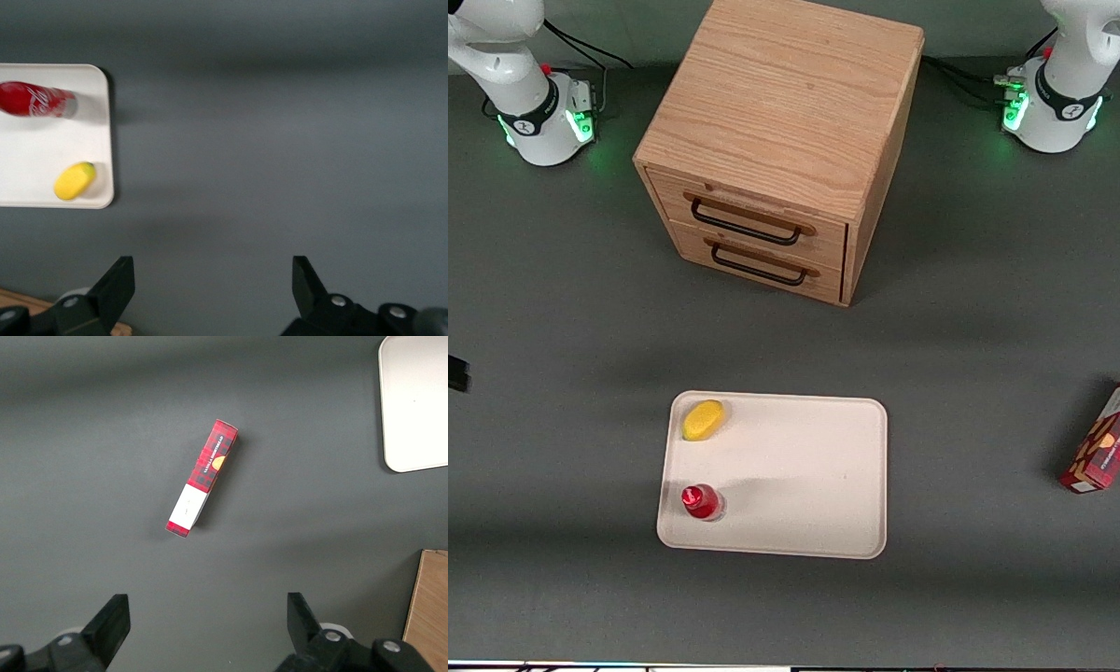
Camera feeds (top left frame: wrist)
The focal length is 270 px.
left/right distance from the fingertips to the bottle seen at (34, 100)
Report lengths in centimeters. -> 27.6 cm to the left
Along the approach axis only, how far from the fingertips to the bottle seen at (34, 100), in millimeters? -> 255 mm
